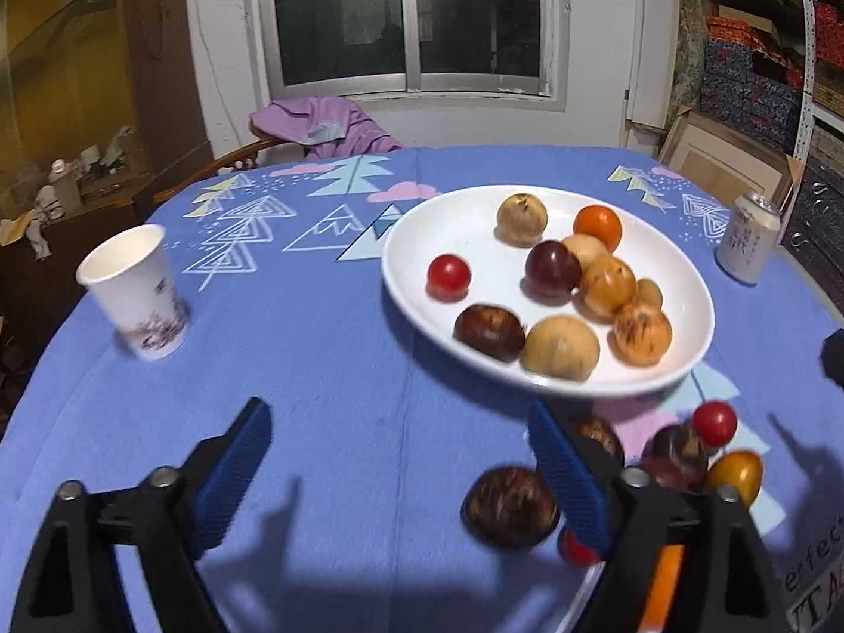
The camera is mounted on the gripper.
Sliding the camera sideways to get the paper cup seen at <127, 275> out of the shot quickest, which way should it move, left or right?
Right.
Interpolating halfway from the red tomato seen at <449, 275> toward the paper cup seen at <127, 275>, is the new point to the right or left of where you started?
Left.
